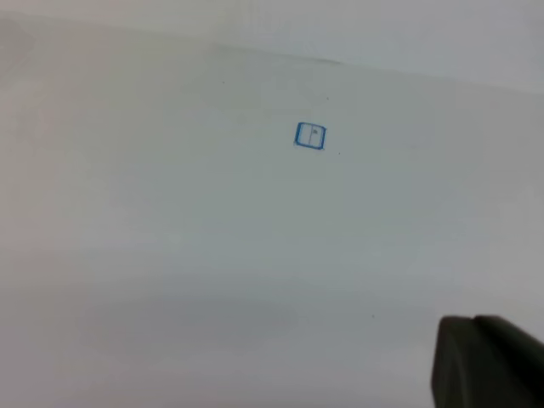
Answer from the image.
Depth reading at pixel column 297, row 261?
[a] 0.350 meters [b] 0.566 meters
a
I'd like to know which is nearer the camera: pixel column 328, row 93 or pixel column 259, row 147.
[a] pixel column 259, row 147 [b] pixel column 328, row 93
a
Tell me: pixel column 371, row 293 or pixel column 373, row 395, which is nearer the camera?
[a] pixel column 373, row 395 [b] pixel column 371, row 293
a
Pixel column 104, row 155 — depth?
[a] 0.226 meters [b] 0.131 meters [c] 0.075 meters [d] 0.392 meters
d
Any idea how far pixel column 297, row 261 is from pixel column 104, row 155?
[a] 0.168 meters [b] 0.777 meters [c] 0.361 meters [d] 0.078 meters
a
